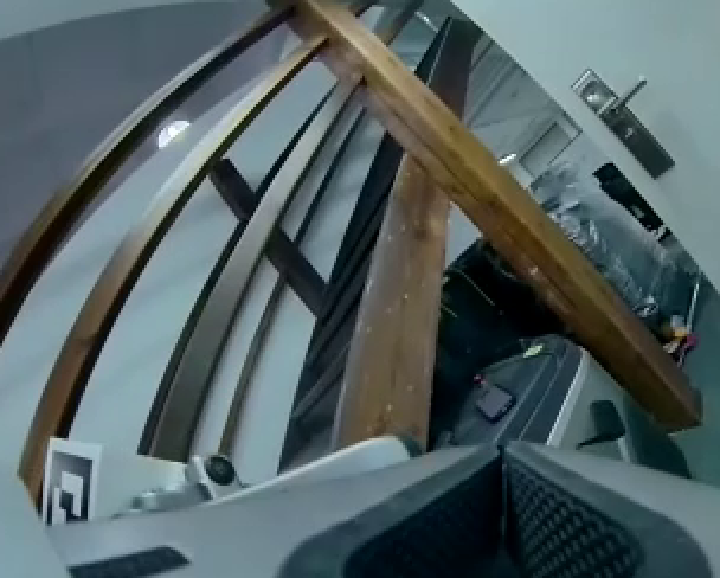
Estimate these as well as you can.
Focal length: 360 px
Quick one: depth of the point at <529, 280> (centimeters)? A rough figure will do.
111 cm
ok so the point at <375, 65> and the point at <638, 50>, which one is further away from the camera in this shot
the point at <375, 65>
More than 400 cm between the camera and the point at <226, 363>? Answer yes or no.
no
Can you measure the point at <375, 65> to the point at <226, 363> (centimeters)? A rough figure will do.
171 cm
